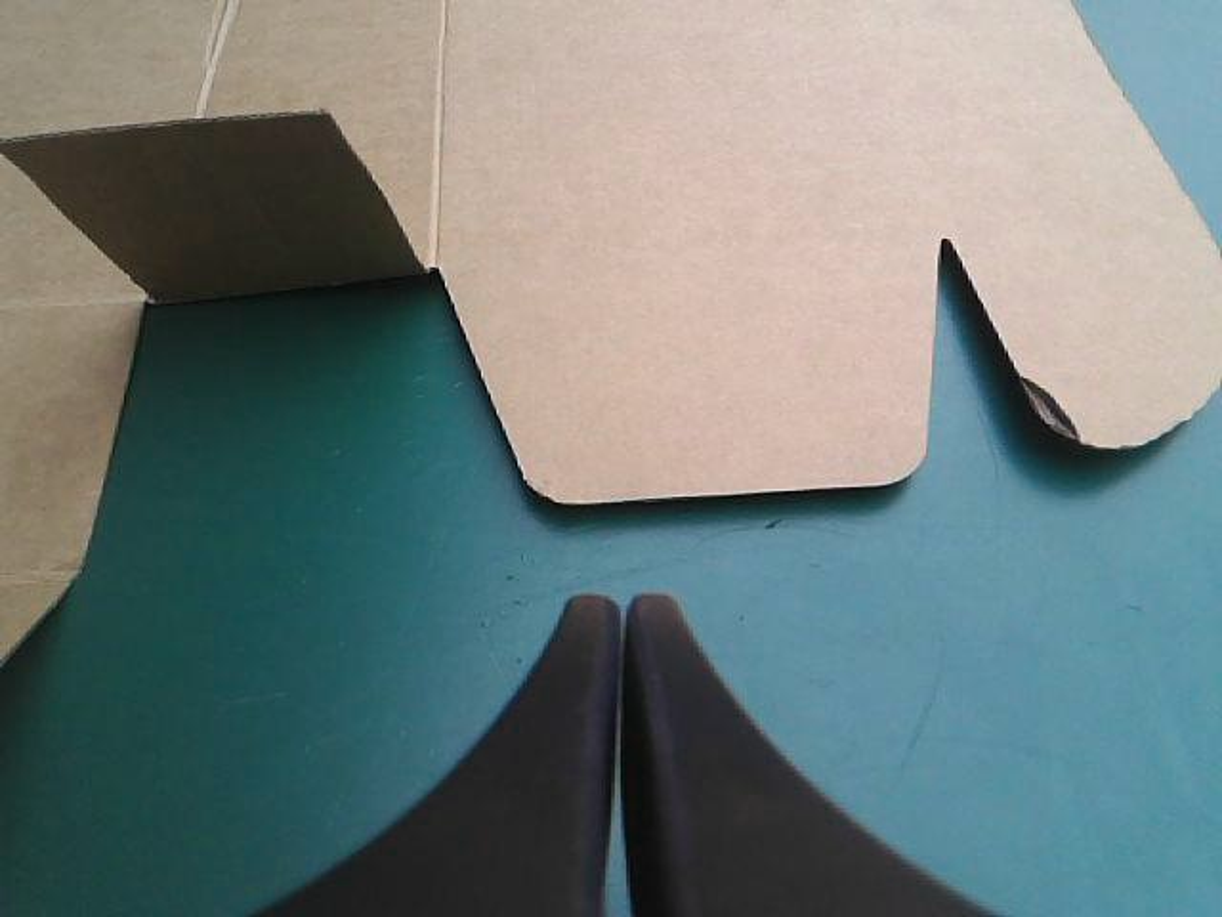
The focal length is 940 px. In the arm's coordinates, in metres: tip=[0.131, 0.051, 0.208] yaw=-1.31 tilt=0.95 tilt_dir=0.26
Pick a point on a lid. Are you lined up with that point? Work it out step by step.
Lid: at (764, 230)
Where the gripper would land if it went straight down: (604, 847)
Gap right in the image: about 0.055 m
Gap up in the image: about 0.209 m
Image right, in the arm's axes = (cos(yaw), sin(yaw)) = (cos(-1.31), sin(-1.31)) = (0.258, -0.966)
Image up, in the arm's axes = (-sin(yaw), cos(yaw)) = (0.966, 0.258)
Move = gap right * image right + gap up * image up = 0.055 * (0.258, -0.966) + 0.209 * (0.966, 0.258) = (0.216, 0.001) m
Goal = tip + move = (0.131, 0.051) + (0.216, 0.001) = (0.347, 0.052) m
Distance to move = sqrt(0.216^2 + 0.001^2) = 0.216 m
Lined up (within 0.02 m)? 0.216 >= 0.02, so no
